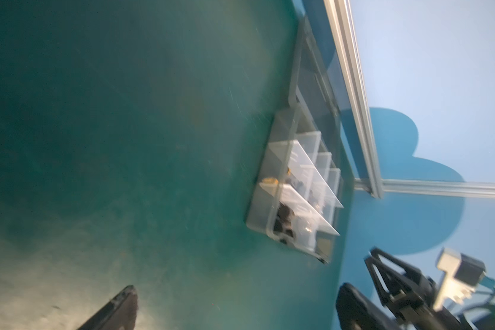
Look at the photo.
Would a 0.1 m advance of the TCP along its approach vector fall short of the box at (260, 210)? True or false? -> True
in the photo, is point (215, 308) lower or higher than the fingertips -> Point (215, 308) is lower in the photo.
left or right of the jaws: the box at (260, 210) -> The box at (260, 210)? right.
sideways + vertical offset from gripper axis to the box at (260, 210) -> It's 0.030 m right and 0.087 m down in the gripper's frame.
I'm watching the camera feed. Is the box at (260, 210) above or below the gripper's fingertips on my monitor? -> The box at (260, 210) appears above the gripper's fingertips in the photo.
